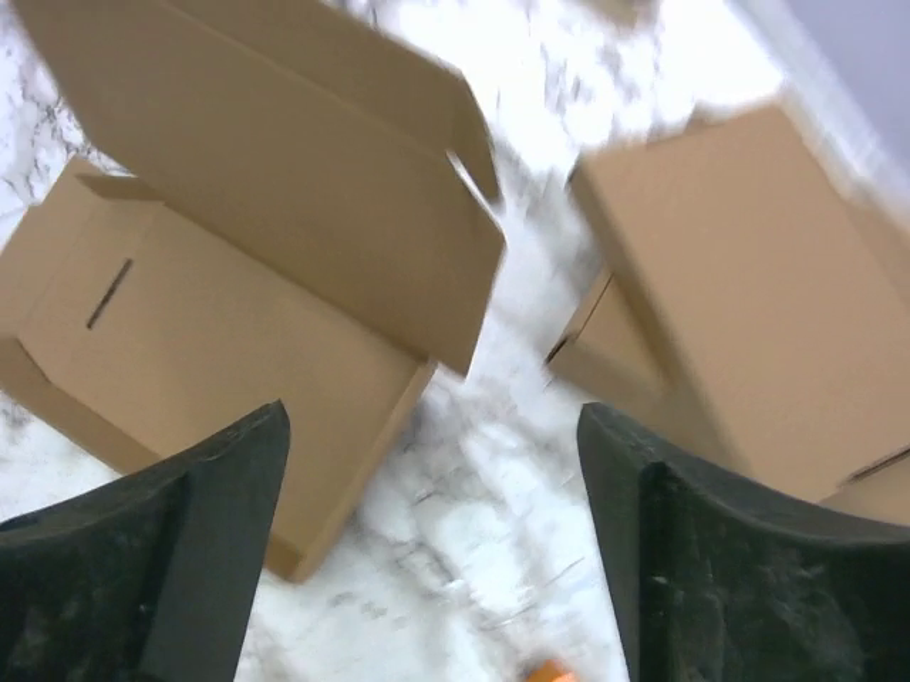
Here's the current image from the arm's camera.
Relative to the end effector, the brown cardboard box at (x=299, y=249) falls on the left.
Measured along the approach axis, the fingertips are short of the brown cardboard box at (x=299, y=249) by 12.9 centimeters.
